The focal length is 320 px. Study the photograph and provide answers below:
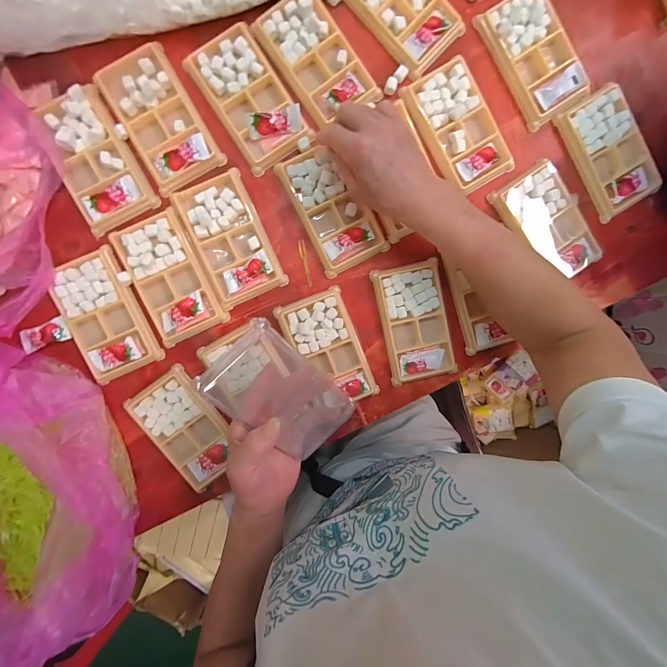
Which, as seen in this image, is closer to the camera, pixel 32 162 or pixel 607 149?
pixel 32 162

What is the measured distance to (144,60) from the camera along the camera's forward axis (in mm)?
333

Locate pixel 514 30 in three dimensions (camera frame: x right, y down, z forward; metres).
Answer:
(0.200, -0.334, 0.349)

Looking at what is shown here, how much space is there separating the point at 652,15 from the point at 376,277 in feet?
1.411

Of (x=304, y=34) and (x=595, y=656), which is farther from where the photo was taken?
(x=304, y=34)

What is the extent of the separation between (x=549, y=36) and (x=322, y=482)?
1.991 ft

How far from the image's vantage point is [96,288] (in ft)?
1.155

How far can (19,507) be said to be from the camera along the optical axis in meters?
0.365

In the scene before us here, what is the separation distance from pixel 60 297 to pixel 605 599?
1.666 ft

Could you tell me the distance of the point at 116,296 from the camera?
359mm

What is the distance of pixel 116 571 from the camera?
0.357 m

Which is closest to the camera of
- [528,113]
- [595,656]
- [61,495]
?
[595,656]

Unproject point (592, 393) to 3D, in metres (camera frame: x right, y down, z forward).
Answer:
(0.196, 0.045, 0.240)

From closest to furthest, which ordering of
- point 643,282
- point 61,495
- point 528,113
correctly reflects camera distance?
point 61,495, point 528,113, point 643,282

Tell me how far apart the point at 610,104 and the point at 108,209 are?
57.7 cm

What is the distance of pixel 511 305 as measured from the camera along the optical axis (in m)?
0.309

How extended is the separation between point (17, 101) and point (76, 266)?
0.580ft

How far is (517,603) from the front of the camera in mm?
177

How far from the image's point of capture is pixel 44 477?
1.051 feet

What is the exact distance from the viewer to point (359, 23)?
0.354 meters

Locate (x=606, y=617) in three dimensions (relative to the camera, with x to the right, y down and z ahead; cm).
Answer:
(13.5, 14.1, 15.7)

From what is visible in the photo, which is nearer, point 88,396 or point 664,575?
point 664,575

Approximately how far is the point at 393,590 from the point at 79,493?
1.101 feet
